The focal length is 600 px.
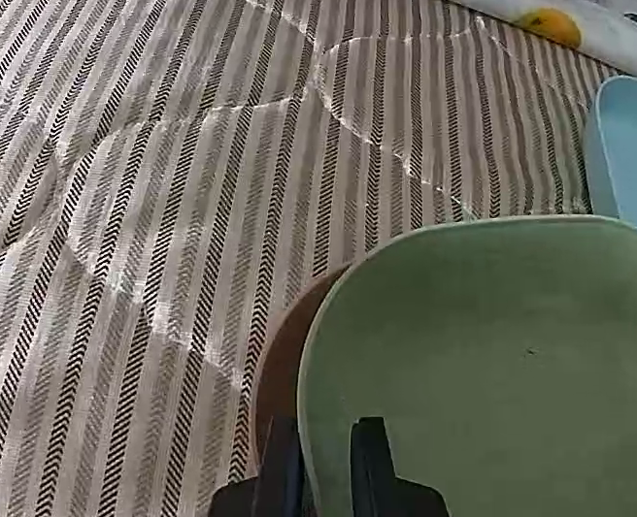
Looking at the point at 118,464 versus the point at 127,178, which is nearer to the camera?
the point at 118,464

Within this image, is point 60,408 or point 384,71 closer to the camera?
point 60,408

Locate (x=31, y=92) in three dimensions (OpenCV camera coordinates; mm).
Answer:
(-101, -59, 188)

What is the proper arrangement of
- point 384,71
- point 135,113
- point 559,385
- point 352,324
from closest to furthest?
1. point 352,324
2. point 559,385
3. point 135,113
4. point 384,71

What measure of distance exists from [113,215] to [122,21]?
0.091 metres

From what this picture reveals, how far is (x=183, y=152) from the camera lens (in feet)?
0.624

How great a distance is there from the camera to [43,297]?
15.4 centimetres

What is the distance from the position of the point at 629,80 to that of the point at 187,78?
19.3 centimetres

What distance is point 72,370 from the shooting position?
14.7cm

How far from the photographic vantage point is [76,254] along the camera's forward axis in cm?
16.4

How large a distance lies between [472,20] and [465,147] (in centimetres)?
9.3

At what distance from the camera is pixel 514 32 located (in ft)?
0.920

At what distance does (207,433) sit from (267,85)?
0.419 feet

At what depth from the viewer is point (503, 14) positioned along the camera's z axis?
0.893 feet

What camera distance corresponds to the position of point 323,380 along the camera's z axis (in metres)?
0.127

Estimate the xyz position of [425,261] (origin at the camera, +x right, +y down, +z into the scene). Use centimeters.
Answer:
(2.7, 0.1, 15.0)

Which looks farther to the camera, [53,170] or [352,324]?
[53,170]

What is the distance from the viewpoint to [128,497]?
0.445ft

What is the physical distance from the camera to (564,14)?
10.65 inches

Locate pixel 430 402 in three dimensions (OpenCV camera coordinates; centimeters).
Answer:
(2.9, 3.7, 14.9)

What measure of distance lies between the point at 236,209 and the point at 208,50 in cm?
7.3

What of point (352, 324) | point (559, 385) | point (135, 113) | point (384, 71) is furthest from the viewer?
point (384, 71)
